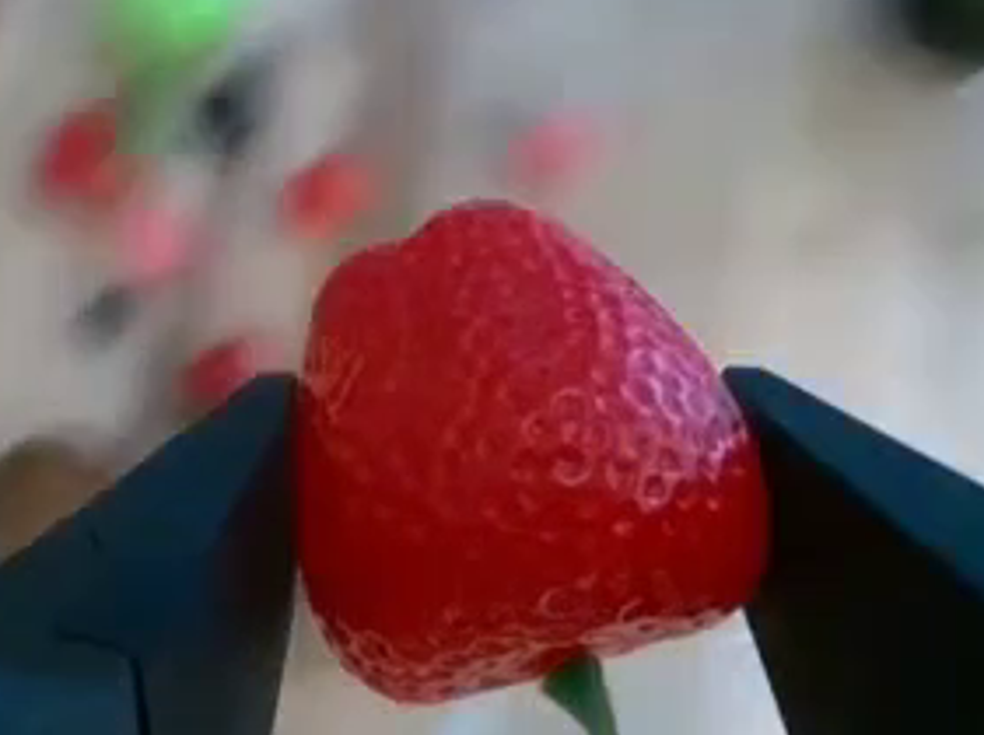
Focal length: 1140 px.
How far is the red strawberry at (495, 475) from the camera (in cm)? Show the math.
Real size ≈ 4.1 cm
Edge pixels: (306, 357), (725, 619)
Apparent size = sqrt((725 - 306)^2 + (619 - 357)^2) = 494 px
Depth = focal length * real size / apparent size = 1140 * 4.1 / 494 = 9.5 cm
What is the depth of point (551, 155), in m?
0.47
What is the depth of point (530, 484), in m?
0.09
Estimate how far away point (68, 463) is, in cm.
36.5
